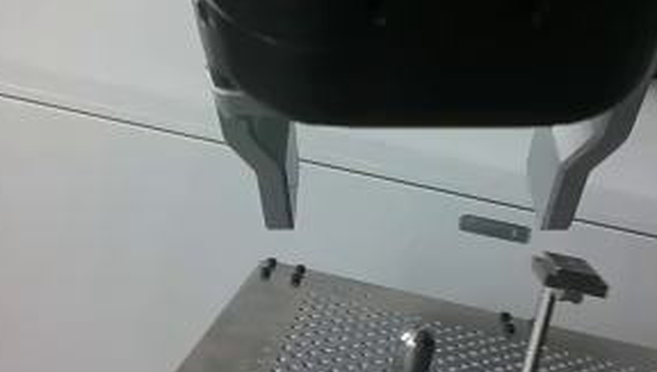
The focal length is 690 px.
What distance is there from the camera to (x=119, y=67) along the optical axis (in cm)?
144.1

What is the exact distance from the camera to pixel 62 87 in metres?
1.305

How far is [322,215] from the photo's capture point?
1166 millimetres

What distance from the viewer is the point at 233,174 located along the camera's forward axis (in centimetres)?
117.6

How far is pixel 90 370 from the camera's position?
4.274 feet

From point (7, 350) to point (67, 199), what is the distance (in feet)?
1.054

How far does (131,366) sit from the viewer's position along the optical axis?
1.287 meters

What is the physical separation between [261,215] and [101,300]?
33.7cm

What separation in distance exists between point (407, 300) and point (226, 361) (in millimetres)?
239

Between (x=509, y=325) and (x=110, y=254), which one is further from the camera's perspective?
(x=110, y=254)

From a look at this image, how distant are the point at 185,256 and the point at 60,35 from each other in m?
0.571

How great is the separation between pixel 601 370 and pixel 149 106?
926 mm

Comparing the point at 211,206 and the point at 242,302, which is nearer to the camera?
the point at 242,302

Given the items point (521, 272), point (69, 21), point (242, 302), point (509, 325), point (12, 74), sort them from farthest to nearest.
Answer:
point (69, 21)
point (12, 74)
point (521, 272)
point (509, 325)
point (242, 302)

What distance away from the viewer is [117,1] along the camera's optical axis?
1.413 m

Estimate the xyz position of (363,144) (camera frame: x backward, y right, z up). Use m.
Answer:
(-1.311, 0.067, 0.078)

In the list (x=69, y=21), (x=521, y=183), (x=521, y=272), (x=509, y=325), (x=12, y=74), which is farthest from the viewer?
(x=69, y=21)

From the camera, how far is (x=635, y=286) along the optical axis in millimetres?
1116

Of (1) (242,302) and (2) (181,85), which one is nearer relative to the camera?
(1) (242,302)

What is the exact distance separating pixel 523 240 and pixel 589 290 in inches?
25.99

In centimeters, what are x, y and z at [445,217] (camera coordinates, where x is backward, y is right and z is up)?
(-113.7, 19.4, -5.3)

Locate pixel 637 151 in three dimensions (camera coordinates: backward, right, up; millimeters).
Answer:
(-1328, 604, 67)

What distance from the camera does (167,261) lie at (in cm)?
122.9
